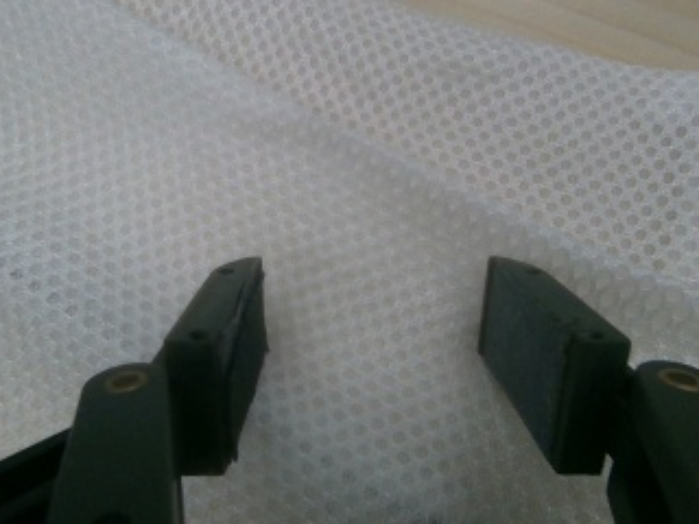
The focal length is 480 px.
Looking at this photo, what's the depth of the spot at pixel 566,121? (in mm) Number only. 121
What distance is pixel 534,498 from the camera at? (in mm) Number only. 102
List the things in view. Bubble wrap, two black gripper fingers, a pale wooden surface
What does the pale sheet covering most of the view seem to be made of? It seems to be made of clear or whitish plastic, like bubble wrap.
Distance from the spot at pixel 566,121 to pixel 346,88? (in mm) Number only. 57
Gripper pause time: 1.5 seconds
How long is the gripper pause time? The gripper pause time is 1.5 seconds.
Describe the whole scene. Two black gripper fingers reach in from the bottom of the photo, held apart with nothing between them. Below them is a whitish, see-through bubbly sheet that fills most of the view. A bit of light wood-like surface shows in the top right corner.
